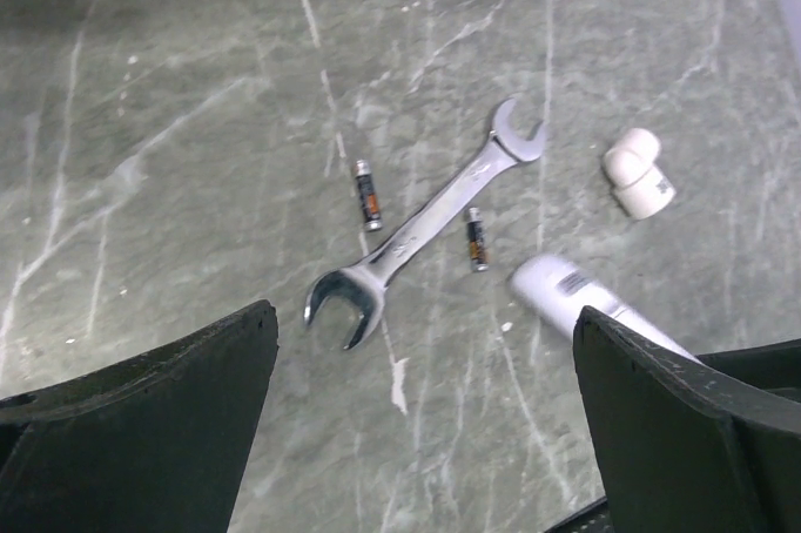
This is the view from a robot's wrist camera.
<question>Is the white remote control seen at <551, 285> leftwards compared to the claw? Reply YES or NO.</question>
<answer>NO</answer>
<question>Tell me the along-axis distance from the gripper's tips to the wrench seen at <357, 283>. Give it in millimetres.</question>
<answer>around 87 millimetres</answer>
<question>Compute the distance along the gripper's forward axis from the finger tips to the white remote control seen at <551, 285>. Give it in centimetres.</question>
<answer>around 12.0 centimetres</answer>
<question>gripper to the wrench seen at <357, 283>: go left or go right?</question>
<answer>left</answer>
